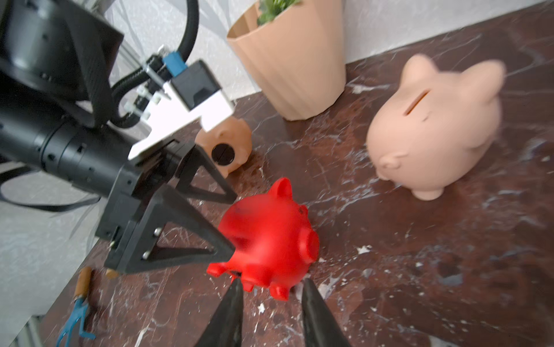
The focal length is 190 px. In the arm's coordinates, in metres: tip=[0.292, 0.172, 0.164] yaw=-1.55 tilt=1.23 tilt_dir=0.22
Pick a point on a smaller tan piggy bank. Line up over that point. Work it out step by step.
Smaller tan piggy bank: pixel (230, 140)
Where the gripper would land: (345, 324)
Gap right in the picture ≈ -0.133 m
Gap up in the picture ≈ 0.261 m
Picture right, in the arm's axes = (cos(yaw), sin(yaw)) = (cos(-1.55), sin(-1.55)) = (0.021, -1.000)
Picture up, in the arm's axes = (-sin(yaw), cos(yaw)) = (1.000, 0.021)
Move = gap right × picture right + gap up × picture up = -0.133 × (0.021, -1.000) + 0.261 × (1.000, 0.021) = (0.258, 0.138) m
Target = tip + move = (0.292, 0.172) + (0.258, 0.138) = (0.550, 0.310) m
Length of the move = √(0.258² + 0.138²) = 0.293 m
Lined up before the move (within 0.02 m)? 0.293 ≥ 0.02, so no
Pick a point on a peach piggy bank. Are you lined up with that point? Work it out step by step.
Peach piggy bank: pixel (434, 129)
Where the gripper would land: (345, 324)
Gap right in the picture ≈ 0.125 m
Gap up in the picture ≈ 0.116 m
Picture right, in the arm's axes = (cos(yaw), sin(yaw)) = (cos(-1.55), sin(-1.55)) = (0.021, -1.000)
Picture up, in the arm's axes = (-sin(yaw), cos(yaw)) = (1.000, 0.021)
Move = gap right × picture right + gap up × picture up = 0.125 × (0.021, -1.000) + 0.116 × (1.000, 0.021) = (0.119, -0.123) m
Target = tip + move = (0.292, 0.172) + (0.119, -0.123) = (0.411, 0.049) m
Length of the move = √(0.119² + (-0.123)²) = 0.171 m
Lined up (within 0.02 m)? 0.171 ≥ 0.02, so no
